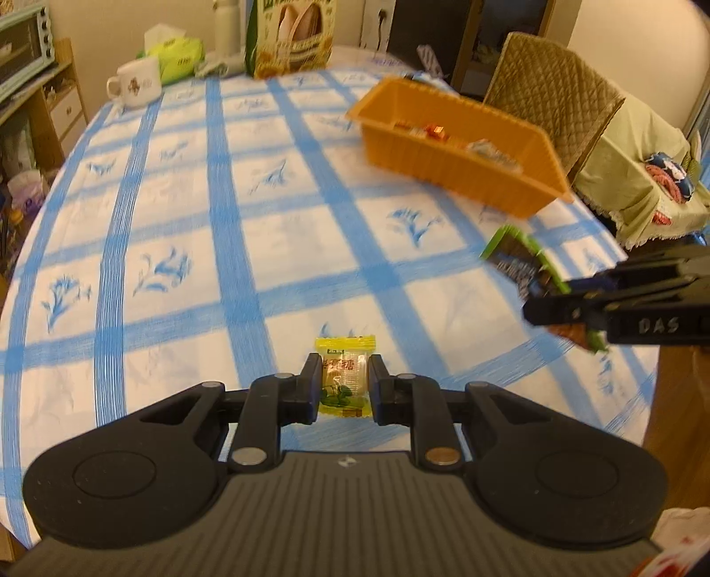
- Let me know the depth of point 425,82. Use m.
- Approximately 0.636 m.
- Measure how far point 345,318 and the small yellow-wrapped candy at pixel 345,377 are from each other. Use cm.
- Approximately 11.5 cm.
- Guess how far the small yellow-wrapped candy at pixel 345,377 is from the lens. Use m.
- About 0.138 m.
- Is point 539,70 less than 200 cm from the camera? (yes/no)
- Yes
